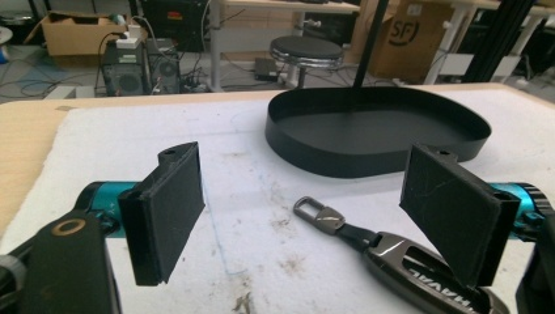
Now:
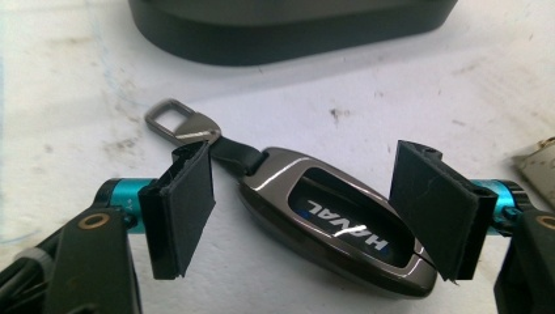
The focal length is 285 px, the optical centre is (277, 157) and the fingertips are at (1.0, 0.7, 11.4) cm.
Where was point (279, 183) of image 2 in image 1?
[393, 253]
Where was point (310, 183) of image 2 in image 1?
[409, 259]
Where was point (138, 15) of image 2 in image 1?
[272, 139]
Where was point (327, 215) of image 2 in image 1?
[425, 279]
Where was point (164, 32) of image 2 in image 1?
[290, 151]
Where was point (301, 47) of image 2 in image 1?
[382, 168]
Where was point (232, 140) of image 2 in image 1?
[353, 225]
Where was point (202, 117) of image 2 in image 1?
[331, 209]
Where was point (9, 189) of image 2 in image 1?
[224, 243]
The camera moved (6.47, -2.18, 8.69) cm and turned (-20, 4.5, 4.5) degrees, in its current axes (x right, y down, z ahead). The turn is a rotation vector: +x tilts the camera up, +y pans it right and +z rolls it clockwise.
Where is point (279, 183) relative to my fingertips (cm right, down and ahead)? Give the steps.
In image 1: (393, 253)
Lens distortion: small
Corrected for the turn = (393, 253) rotated by (20, -4.5, -4.5) degrees = (366, 141)
Shift in x = 366 - 279 = 87 px
Pixels from centre = 366 - 277 = 89 px
Depth = (focal length * move right - pixels from centre * move ahead) / shift = (285 * 6.47 - 89 * 8.69) / 87 = (1843.95 - 773.41) / 87 = 1070.54 / 87 = 12.3 cm
Right of the camera = (x - centre x) * depth / focal length = (279 - 277) * 12.3 / 285 = 0.1 cm
Down from the camera = (y - centre y) * depth / focal length = (183 - 157) * 12.3 / 285 = 1.1 cm
From the fingertips = (right, down, depth) - fingertips = (0.1, 1.1, 12.3) - (1.0, 0.7, 11.4) = (-0.9, 0.4, 0.9) cm
Between the fingers? maybe
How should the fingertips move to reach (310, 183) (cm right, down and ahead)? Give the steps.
In image 1: (409, 259)
Lens distortion: small
Corrected for the turn = (409, 259) rotated by (20, -4.5, -4.5) degrees = (380, 145)
Shift in x = 380 - 310 = 70 px
Pixels from centre = 380 - 277 = 103 px
Depth = (focal length * move right - pixels from centre * move ahead) / shift = (285 * 6.47 - 103 * 8.69) / 70 = (1843.95 - 895.07) / 70 = 948.88 / 70 = 13.6 cm
Right of the camera = (x - centre x) * depth / focal length = (310 - 277) * 13.6 / 285 = 1.6 cm
Down from the camera = (y - centre y) * depth / focal length = (183 - 157) * 13.6 / 285 = 1.2 cm
From the fingertips = (right, down, depth) - fingertips = (1.6, 1.2, 13.6) - (1.0, 0.7, 11.4) = (0.6, 0.5, 2.2) cm
Between the fingers? no
